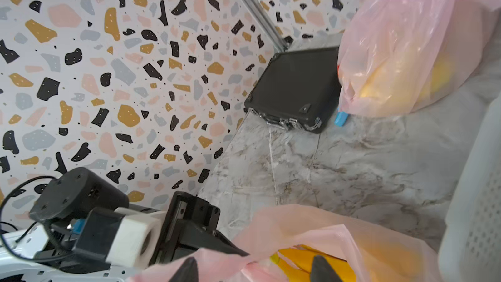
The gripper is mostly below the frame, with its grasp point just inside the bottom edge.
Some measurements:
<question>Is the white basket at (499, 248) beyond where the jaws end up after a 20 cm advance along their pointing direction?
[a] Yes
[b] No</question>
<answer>b</answer>
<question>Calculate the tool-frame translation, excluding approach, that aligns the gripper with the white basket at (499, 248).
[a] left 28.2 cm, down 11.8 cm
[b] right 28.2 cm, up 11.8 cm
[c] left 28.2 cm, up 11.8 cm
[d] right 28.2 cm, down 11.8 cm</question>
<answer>d</answer>
